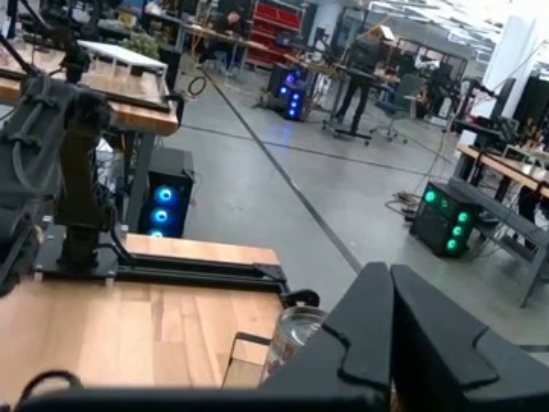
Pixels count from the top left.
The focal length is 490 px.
What's the depth of the spot at (274, 23) in this frame? Give it in m. Round it. Reply in plain English.
By my estimate, the spot at (274, 23) is 5.6m from the camera.
Need depth of the spot at (379, 216) from the camera. Give it in m. Round it. Reply in plain English.
The distance between the lens and the spot at (379, 216) is 4.2m.
The spot at (487, 43) closer than 10m to the lens? Return a boolean.
true
Depth of the spot at (221, 222) from the viewer? Give it in m. Round it. Reply in plain English.
From where the picture was taken, the spot at (221, 222) is about 3.3m away.
depth of the spot at (385, 76)
Give it in m. Round it. Reply in plain English.
The estimated depth of the spot at (385, 76) from the camera is 5.6m.
Depth reading at the spot at (455, 271)? Give it in m. Round it. Reply in plain English.
Along the camera's viewing axis, the spot at (455, 271) is 3.5m out.
How much distance lies between the spot at (221, 222) and the spot at (455, 271), point to point? Give it in m. Round it. Reply in plain English.
The segment joining the spot at (221, 222) and the spot at (455, 271) has a length of 1.7m.
